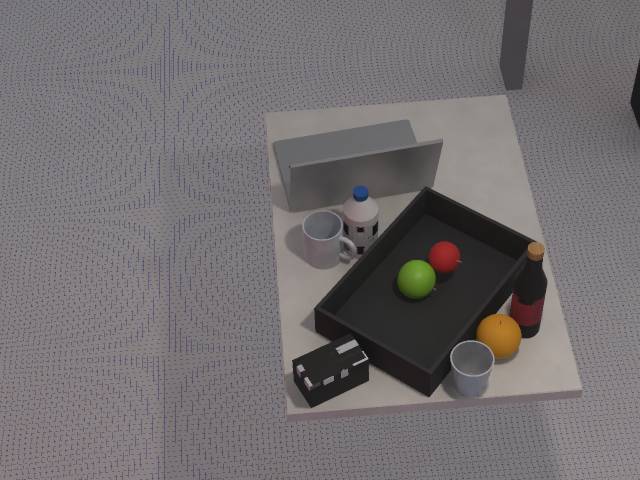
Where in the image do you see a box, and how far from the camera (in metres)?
(330, 370), 2.252 metres

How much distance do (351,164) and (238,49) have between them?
1.732 m

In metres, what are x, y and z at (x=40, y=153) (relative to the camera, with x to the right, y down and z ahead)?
(-0.852, -0.264, 3.805)

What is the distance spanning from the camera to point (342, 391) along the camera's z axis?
2297 mm

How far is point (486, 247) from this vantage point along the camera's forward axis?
2.517 meters

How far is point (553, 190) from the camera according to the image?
364.5cm

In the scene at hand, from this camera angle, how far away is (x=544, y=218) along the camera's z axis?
3576 mm

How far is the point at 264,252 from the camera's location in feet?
11.559

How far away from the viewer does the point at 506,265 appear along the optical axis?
8.152ft

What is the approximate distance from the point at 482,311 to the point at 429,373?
17.6 cm

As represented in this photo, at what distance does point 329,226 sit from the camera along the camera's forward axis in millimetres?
2509

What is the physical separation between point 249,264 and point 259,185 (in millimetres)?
302

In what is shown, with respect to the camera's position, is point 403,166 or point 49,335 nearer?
point 403,166

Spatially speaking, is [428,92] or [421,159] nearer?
[421,159]

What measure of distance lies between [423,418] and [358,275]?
2.755 feet

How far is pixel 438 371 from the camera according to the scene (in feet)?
7.432

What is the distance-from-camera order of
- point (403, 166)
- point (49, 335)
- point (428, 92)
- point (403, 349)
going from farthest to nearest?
point (428, 92), point (49, 335), point (403, 166), point (403, 349)

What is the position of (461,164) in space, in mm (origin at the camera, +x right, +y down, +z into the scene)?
(303, -162, 2673)

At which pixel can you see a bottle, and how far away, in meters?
(529, 292), 2.266 meters
